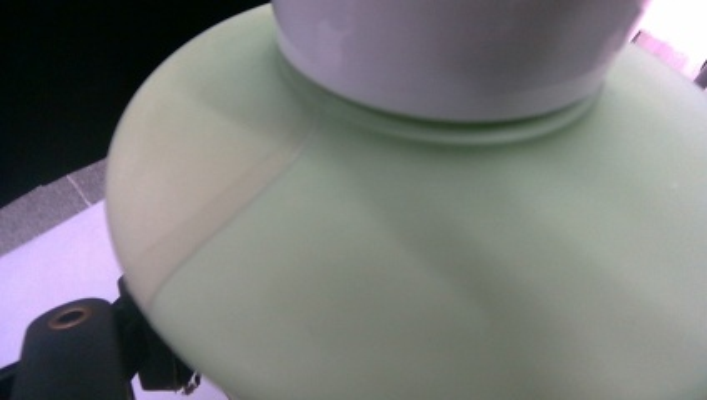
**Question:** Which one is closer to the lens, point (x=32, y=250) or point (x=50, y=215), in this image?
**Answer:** Point (x=32, y=250).

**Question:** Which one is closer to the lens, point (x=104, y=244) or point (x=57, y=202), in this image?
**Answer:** Point (x=104, y=244).

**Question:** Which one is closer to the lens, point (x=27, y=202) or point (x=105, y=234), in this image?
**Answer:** Point (x=105, y=234).

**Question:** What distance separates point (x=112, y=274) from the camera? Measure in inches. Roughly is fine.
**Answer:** 12 inches.

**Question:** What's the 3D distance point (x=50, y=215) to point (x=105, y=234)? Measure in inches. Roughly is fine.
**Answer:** 43 inches.

